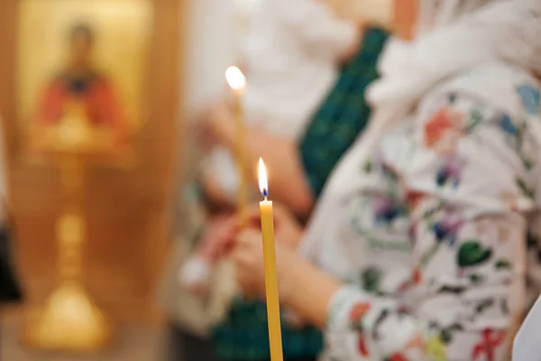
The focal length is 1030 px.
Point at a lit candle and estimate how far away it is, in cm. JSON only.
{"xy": [240, 135], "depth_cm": 147.5}
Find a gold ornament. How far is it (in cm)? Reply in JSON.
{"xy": [70, 233], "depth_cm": 409.2}
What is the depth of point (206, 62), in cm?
391.1
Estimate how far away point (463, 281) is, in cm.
134.9
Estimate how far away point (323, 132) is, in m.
1.859
